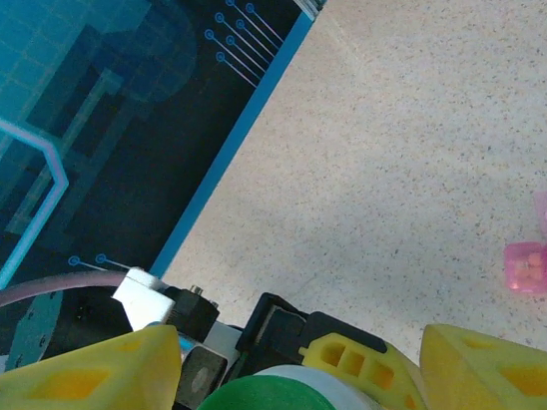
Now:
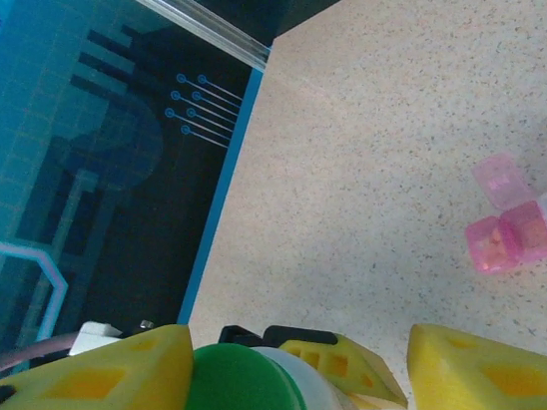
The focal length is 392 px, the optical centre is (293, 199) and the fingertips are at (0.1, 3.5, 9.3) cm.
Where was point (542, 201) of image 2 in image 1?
out of view
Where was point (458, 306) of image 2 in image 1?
[474, 312]
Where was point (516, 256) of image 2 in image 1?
out of view
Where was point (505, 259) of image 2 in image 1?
[535, 284]
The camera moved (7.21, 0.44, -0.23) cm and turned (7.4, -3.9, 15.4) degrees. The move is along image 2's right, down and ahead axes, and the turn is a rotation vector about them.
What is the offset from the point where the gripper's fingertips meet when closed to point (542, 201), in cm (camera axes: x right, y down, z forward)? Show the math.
Same point in image 1: out of view, so can't triangulate
Estimated depth ≈ 27.1 cm
Right of the camera ≈ 17.4 cm
Down from the camera ≈ 0.1 cm
From the fingertips = (right, down, depth) - fingertips = (17.4, 0.1, 27.1) - (0.1, 3.5, 9.3) = (17.3, -3.4, 17.8) cm
Between the fingers? no
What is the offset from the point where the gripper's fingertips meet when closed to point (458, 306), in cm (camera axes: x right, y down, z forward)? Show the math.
Same point in image 1: (474, 312)
Lens distortion: small
Without the rotation = (474, 312) rotated by (-7.4, 3.9, -15.4) degrees = (548, 313)
Parallax in x = 548 - 458 = 90 px
Pixels from centre = 548 - 293 = 255 px
Depth = (focal length * move right - pixels from centre * move ahead) / parallax = (392 * 7.21 - 255 * (-0.23)) / 90 = (2826.32 - (-58.65)) / 90 = 2884.97 / 90 = 32.1 cm
Right of the camera ≈ 13.6 cm
Down from the camera ≈ 8.9 cm
From the fingertips = (right, down, depth) - fingertips = (13.6, 8.9, 32.1) - (0.1, 3.5, 9.3) = (13.5, 5.4, 22.8) cm
Between the fingers? no
